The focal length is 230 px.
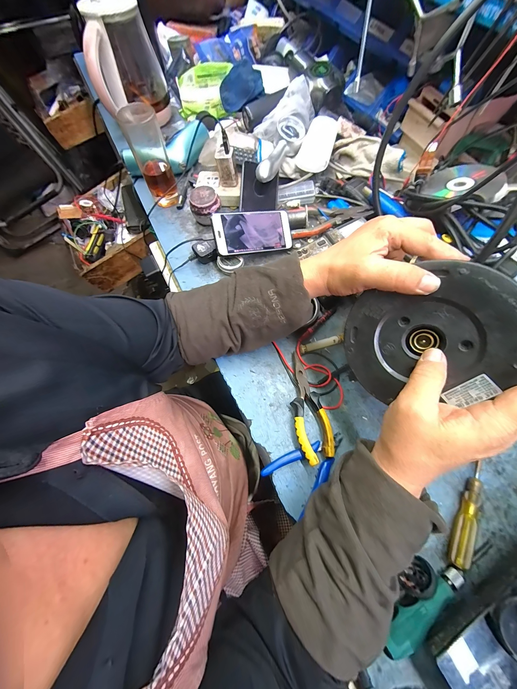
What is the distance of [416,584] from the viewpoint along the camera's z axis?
0.853 feet

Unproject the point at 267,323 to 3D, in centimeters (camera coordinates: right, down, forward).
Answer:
(1.2, -2.8, 31.2)

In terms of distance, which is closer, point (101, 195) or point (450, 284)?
point (450, 284)

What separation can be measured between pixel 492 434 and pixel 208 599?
28.2cm

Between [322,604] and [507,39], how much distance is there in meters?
0.706

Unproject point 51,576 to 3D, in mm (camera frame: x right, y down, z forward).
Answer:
(-130, 145, 144)

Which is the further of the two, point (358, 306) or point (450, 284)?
point (358, 306)

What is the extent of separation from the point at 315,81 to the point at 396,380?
0.711 metres

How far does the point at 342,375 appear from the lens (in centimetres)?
38.1

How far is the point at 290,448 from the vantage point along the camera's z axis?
33.7 centimetres

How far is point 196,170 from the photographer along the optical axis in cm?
55.4

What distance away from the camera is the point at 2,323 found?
6.50 inches

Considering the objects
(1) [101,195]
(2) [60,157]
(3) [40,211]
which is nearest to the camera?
(1) [101,195]

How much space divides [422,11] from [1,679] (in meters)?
0.862

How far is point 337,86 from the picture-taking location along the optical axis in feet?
1.793

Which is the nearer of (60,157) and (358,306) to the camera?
(358,306)

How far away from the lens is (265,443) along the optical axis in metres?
0.339

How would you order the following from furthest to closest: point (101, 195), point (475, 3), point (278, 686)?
point (101, 195)
point (475, 3)
point (278, 686)

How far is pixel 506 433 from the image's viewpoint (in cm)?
17.5

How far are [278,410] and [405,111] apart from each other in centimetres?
70.7

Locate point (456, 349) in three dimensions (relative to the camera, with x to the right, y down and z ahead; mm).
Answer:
(182, 4, 213)

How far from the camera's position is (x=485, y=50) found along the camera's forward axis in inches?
13.15

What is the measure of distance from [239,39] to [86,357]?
968 millimetres
